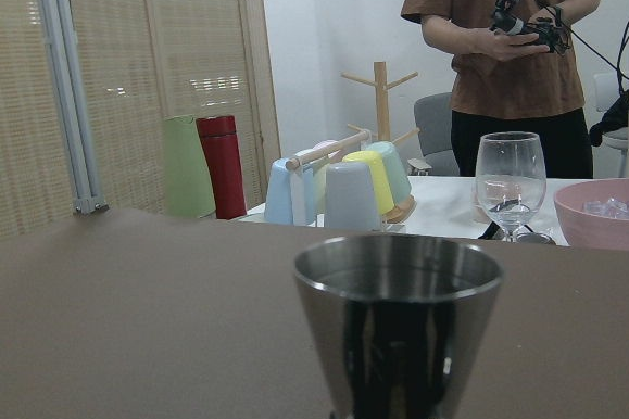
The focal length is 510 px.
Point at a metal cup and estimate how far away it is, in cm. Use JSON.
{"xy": [397, 304], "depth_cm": 11.5}
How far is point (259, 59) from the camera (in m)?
2.01
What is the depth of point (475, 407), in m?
0.27
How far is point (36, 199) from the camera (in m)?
1.14
